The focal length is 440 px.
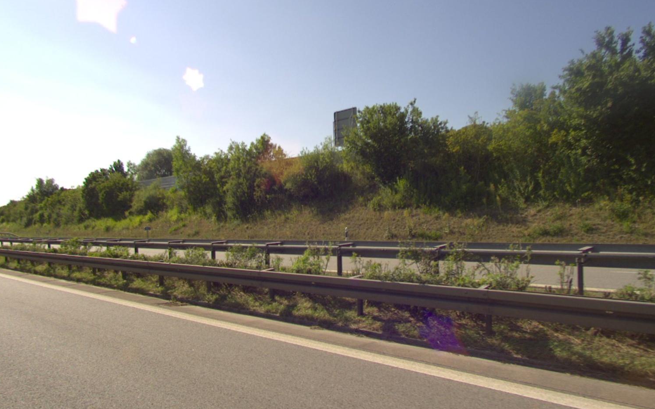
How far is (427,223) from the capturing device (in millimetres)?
25018

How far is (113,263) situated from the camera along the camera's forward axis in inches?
440

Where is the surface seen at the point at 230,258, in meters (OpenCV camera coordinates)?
(-2.26, 1.22, 10.02)

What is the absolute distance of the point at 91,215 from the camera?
6206 centimetres

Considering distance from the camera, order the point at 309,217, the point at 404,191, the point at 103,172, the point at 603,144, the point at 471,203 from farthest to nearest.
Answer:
the point at 103,172
the point at 309,217
the point at 404,191
the point at 471,203
the point at 603,144

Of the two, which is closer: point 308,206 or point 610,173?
point 610,173

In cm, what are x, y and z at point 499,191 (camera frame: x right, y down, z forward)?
(923, -69, 2409)

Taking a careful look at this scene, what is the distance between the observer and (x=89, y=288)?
1201cm

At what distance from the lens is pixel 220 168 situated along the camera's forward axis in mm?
42541

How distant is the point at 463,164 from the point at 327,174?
10.4 metres

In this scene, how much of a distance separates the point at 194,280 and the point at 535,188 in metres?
19.7

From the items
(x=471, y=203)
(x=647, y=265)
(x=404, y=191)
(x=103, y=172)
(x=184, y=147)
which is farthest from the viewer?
(x=103, y=172)

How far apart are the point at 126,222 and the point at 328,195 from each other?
31.7 metres

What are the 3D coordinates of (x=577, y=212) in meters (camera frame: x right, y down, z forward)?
(11.45, 0.38, 20.71)

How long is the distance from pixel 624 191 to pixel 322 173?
61.4 ft

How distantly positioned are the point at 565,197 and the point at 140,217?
148ft

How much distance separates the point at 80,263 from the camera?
12848 mm

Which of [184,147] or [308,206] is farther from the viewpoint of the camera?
[184,147]

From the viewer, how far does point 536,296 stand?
4.87m

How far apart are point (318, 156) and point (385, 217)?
10388 mm

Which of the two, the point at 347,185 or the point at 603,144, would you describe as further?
the point at 347,185

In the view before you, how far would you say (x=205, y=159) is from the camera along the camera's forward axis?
1753 inches

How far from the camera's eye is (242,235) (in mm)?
33554
